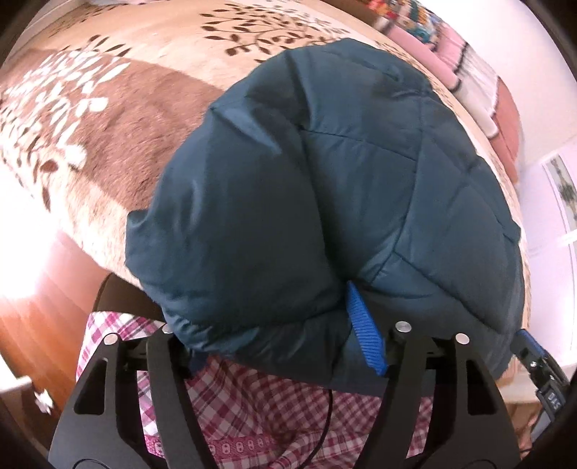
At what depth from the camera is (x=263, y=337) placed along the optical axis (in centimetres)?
8.3

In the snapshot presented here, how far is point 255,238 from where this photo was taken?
0.082m

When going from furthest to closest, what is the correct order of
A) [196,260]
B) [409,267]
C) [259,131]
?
[409,267] → [259,131] → [196,260]

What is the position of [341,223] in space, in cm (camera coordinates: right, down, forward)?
(3.0, -0.5, 11.6)

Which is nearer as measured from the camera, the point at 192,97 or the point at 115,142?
the point at 115,142

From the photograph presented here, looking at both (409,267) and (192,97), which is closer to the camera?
(409,267)

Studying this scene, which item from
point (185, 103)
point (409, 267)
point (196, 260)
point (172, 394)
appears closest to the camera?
point (172, 394)

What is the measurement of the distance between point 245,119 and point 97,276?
0.148m

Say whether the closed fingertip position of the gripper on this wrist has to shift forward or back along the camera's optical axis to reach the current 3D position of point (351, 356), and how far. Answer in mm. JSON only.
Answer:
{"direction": "back", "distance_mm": 37}

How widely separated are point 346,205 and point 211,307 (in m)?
0.083

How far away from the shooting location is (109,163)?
12.4 cm

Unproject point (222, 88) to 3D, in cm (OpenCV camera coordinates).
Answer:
(-5.8, -13.4, 17.0)

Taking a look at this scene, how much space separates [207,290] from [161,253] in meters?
0.021

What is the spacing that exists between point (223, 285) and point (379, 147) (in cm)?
12.1

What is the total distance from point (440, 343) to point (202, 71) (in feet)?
0.887

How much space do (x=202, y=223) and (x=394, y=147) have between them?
0.127 m

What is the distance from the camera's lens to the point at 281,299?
0.088 meters

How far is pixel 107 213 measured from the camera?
0.120m

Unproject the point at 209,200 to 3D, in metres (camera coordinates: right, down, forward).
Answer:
(-0.027, -0.011, 0.076)

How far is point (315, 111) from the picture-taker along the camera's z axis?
0.123 m

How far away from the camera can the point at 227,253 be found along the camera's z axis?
76 mm

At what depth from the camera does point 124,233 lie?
0.401 ft

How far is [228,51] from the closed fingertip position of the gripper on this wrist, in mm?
262

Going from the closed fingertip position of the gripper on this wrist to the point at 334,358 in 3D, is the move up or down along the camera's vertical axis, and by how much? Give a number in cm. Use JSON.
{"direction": "down", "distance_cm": 2.7}

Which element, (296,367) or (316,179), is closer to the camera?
(296,367)

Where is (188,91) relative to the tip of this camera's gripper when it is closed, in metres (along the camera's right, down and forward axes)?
(-0.087, -0.162, 0.027)

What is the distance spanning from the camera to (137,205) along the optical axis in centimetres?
12.7
